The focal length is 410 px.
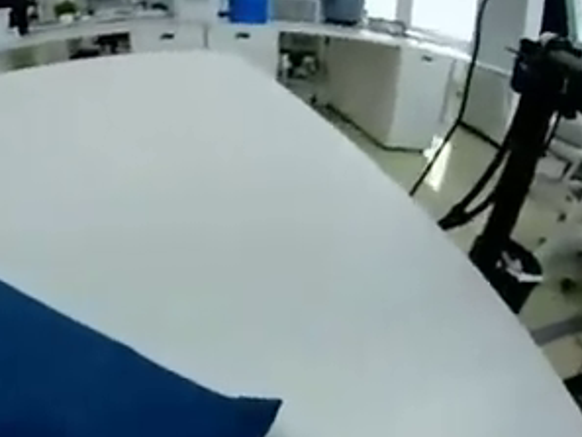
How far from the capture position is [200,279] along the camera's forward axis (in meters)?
0.197

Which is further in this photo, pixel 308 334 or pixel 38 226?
pixel 38 226

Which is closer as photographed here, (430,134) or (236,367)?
(236,367)

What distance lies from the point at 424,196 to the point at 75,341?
220.2cm

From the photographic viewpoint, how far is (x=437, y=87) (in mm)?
2655

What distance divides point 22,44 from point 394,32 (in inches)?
131.57

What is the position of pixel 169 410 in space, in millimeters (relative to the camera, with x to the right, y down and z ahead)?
(-40, 66, 127)

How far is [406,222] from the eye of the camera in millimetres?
274

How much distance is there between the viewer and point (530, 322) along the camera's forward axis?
1.424 metres

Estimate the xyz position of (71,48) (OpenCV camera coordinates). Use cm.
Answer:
(-242.4, -213.6, 413.8)

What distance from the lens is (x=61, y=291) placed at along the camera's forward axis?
17.7cm

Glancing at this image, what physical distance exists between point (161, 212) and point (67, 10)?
5.485 meters

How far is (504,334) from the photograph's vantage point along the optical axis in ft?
0.622

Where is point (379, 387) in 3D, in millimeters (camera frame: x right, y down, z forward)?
(37, 64, 153)

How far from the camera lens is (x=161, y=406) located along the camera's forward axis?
128 millimetres

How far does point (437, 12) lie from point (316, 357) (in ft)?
17.601

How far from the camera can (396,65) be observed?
251.6cm

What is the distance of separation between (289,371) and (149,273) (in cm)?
8.8

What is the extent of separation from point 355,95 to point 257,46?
1.028 metres

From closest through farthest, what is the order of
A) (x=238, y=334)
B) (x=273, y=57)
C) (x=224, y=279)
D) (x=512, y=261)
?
(x=238, y=334)
(x=224, y=279)
(x=512, y=261)
(x=273, y=57)

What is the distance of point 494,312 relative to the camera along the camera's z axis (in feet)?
0.666

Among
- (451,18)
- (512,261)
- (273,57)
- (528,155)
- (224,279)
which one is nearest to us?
(224,279)

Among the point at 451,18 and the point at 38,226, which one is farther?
the point at 451,18
